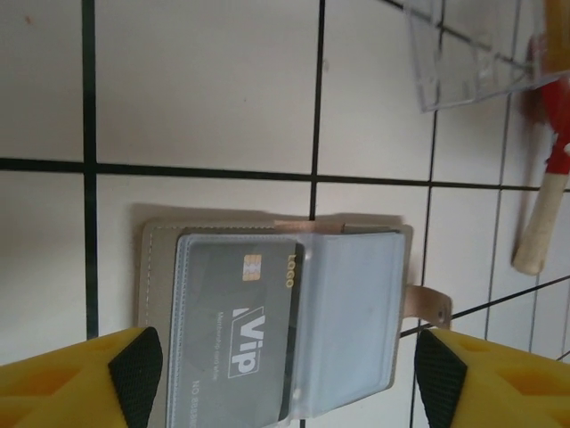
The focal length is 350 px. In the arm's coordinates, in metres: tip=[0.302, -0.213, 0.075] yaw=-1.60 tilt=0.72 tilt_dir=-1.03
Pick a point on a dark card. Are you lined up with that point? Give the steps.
Dark card: at (236, 339)
Spot straight below the gripper: (202, 291)
Error right in the image ≈ 0.015 m
Error up in the image ≈ -0.024 m
Image right, in the arm's axes = (cos(yaw), sin(yaw)) = (cos(-1.60), sin(-1.60)) = (-0.029, -1.000)
Image up, in the arm's axes = (-sin(yaw), cos(yaw)) = (1.000, -0.029)
Move = error right · image right + error up · image up = 0.015 · (-0.029, -1.000) + (-0.024) · (1.000, -0.029) = (-0.024, -0.014) m
New position = tip + move = (0.302, -0.213) + (-0.024, -0.014) = (0.278, -0.227) m
Distance to move = √((-0.024)² + (-0.014)²) = 0.028 m
Lined up (within 0.02 m)? 0.028 ≥ 0.02, so no
